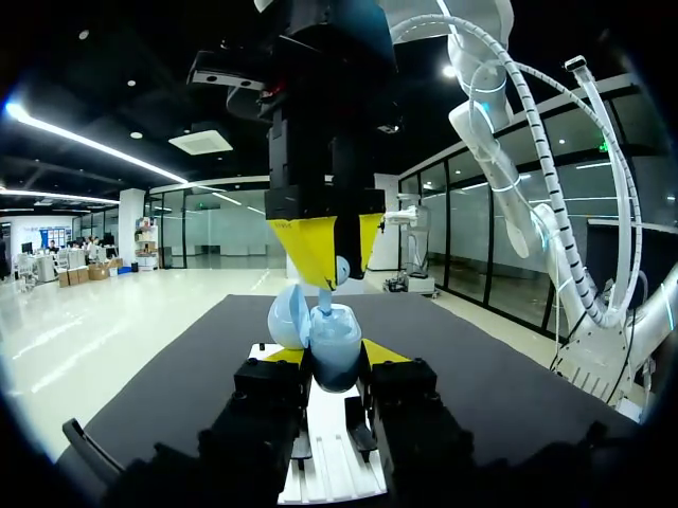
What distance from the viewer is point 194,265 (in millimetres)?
4519

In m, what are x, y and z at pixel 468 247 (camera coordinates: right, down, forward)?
(1.824, -0.152, 2.851)

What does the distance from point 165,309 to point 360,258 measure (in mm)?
2920

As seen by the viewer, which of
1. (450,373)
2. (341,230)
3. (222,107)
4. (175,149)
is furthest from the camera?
(175,149)

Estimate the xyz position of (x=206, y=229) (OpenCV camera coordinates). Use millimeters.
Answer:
(-3222, -676, 4558)

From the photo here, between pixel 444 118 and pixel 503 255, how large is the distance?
2.069 metres

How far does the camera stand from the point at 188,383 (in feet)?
0.739

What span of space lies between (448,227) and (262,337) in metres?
3.489

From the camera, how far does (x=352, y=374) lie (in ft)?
0.336

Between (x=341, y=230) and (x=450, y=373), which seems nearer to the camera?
(x=341, y=230)

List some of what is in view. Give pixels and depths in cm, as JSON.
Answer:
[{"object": "earbud case", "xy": [336, 341], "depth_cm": 10.0}, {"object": "lid", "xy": [286, 314], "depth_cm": 10.0}]

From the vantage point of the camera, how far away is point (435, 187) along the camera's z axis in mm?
3593

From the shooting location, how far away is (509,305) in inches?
80.15

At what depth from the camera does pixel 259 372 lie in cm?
7.6

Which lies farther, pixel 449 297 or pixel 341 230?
pixel 449 297

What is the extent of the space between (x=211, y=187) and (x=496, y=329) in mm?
5990

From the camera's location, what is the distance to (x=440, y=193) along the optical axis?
348.2 centimetres

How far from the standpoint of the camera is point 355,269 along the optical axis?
4.76 inches
